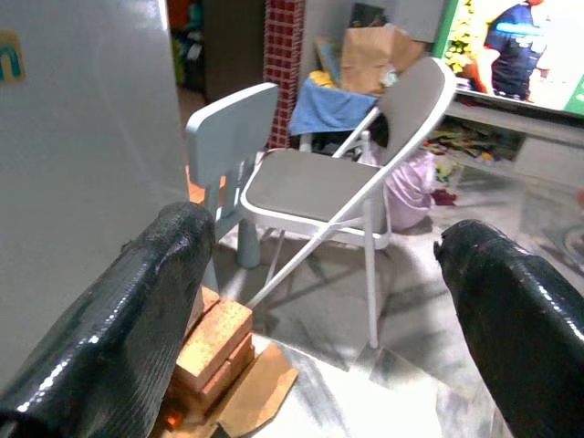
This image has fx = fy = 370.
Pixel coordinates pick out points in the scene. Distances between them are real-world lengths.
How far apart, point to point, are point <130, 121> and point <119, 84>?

approximately 4.9 cm

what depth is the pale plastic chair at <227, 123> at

approximately 79.3 cm

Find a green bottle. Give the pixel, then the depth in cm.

The camera can't see the green bottle from here.

